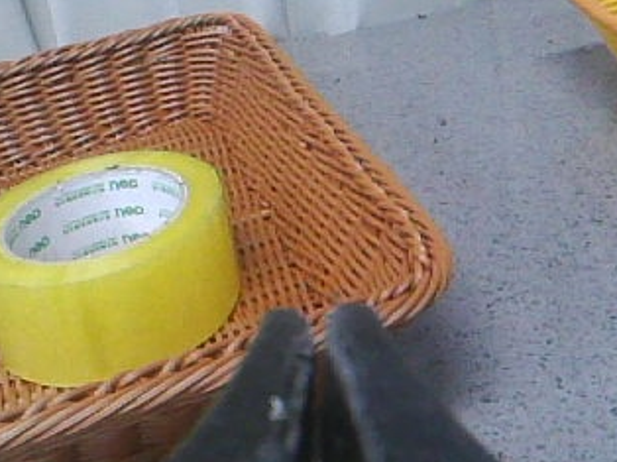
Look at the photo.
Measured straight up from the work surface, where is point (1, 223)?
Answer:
Its height is 2.5 inches.
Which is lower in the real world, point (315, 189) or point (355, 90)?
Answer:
Point (355, 90) is lower.
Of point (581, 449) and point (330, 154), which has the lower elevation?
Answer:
Point (581, 449) is lower.
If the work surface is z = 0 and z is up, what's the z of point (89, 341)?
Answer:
It's 1.5 inches up.
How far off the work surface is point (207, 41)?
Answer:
Its height is 2.2 inches.
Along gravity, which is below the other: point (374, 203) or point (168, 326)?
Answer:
Point (168, 326) is lower.
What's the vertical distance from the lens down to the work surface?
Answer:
The camera is at 10.2 inches.
